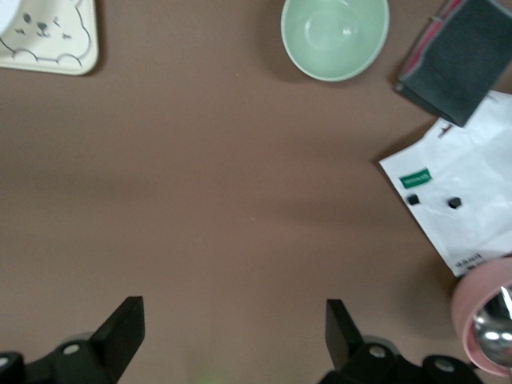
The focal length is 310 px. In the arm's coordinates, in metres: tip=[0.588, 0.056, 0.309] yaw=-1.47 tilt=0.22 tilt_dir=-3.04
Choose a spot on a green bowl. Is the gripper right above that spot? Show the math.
Green bowl: at (333, 38)
Spot straight below the gripper: (248, 165)
Offset right in the picture ≈ 0.111 m
Offset up in the picture ≈ 0.168 m
Picture right, in the arm's axes = (cos(yaw), sin(yaw)) = (cos(-1.47), sin(-1.47)) = (0.101, -0.995)
Picture up, in the arm's axes = (-sin(yaw), cos(yaw)) = (0.995, 0.101)
Move = offset right * picture right + offset up * picture up = 0.111 * (0.101, -0.995) + 0.168 * (0.995, 0.101) = (0.178, -0.093) m
New position = tip + move = (0.588, 0.056) + (0.178, -0.093) = (0.766, -0.037) m
Distance to move = sqrt(0.178^2 + (-0.093)^2) = 0.201 m
Lined up (within 0.02 m)? 0.201 >= 0.02, so no
